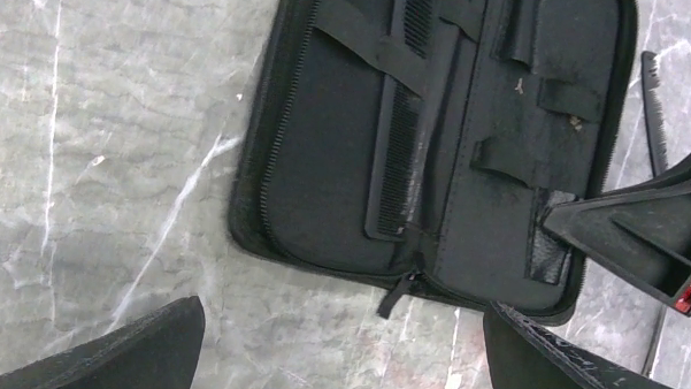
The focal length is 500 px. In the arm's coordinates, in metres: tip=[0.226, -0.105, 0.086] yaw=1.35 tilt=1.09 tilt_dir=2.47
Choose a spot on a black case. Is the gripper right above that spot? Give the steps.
Black case: at (443, 88)
Going straight down, the gripper lands at: (232, 298)
Error right in the picture ≈ 0.109 m
Error up in the picture ≈ 0.111 m
Picture right, in the arm's axes = (cos(yaw), sin(yaw)) = (cos(1.35), sin(1.35)) = (0.219, 0.976)
Picture up, in the arm's axes = (-sin(yaw), cos(yaw)) = (-0.976, 0.219)
Move = error right × picture right + error up × picture up = 0.109 × (0.219, 0.976) + 0.111 × (-0.976, 0.219) = (-0.084, 0.131) m
Target = tip + move = (0.226, -0.105) + (-0.084, 0.131) = (0.142, 0.026) m
Distance to move = √((-0.084)² + 0.131²) = 0.156 m
Lined up (within 0.02 m)? 0.156 ≥ 0.02, so no
